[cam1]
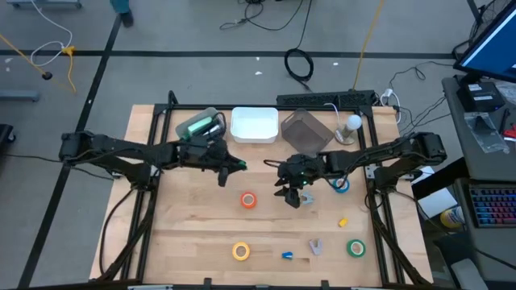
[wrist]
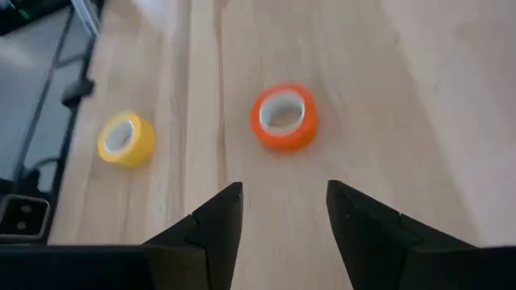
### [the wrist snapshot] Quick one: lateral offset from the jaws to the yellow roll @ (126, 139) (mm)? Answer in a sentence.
I'd say 162 millimetres left.

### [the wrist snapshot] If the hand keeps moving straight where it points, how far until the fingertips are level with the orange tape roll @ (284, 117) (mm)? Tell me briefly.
Close to 146 millimetres.

